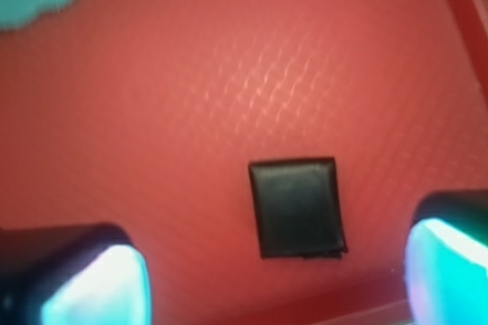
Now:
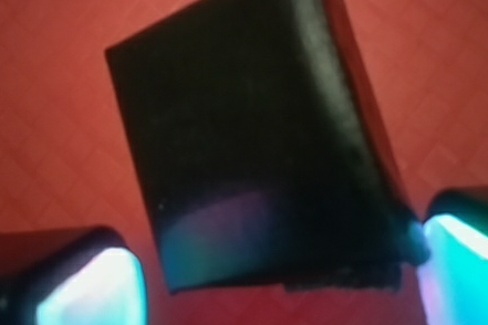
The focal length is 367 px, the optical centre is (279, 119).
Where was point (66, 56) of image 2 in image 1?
[218, 153]
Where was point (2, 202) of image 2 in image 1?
[205, 222]
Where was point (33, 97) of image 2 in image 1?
[208, 174]
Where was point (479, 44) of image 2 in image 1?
[401, 112]
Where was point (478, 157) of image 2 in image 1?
[407, 164]
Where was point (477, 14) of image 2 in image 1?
[398, 98]
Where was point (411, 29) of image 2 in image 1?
[368, 111]
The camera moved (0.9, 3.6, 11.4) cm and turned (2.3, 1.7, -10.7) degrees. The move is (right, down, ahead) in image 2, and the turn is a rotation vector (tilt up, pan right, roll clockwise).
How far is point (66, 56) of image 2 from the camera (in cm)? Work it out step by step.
In image 1: (218, 153)
Lens distortion: too large to triangulate
Depth by eye ≈ 8.9 cm
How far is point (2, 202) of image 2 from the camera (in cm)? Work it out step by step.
In image 1: (205, 222)
Lens distortion: too large to triangulate
Depth by eye ≈ 8.4 cm
